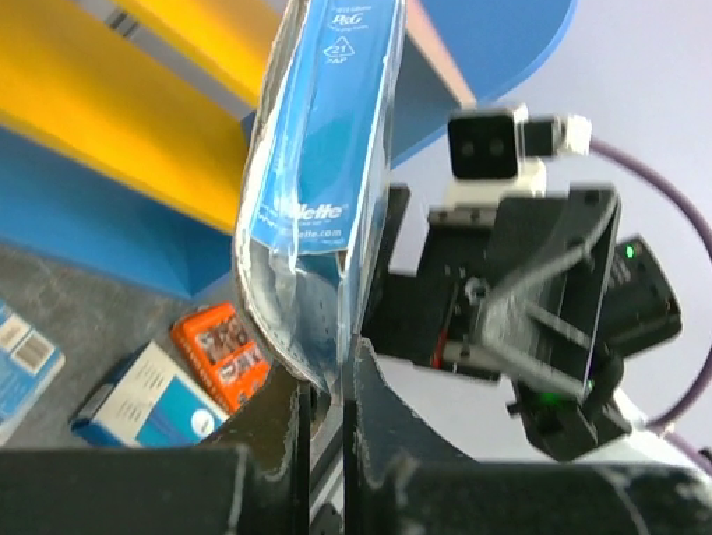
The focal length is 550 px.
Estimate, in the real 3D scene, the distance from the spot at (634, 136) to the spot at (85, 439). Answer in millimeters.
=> It's about 694 millimeters.
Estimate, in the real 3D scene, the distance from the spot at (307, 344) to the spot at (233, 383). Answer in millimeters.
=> It's about 550 millimeters.
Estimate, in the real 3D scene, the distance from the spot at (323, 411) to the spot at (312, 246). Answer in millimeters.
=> It's about 30 millimeters.
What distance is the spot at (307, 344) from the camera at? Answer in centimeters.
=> Estimated at 10.4 centimeters.
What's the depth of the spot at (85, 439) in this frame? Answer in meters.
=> 0.459 meters, roughly.
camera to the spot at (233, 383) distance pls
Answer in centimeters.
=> 62.5 centimeters from the camera.
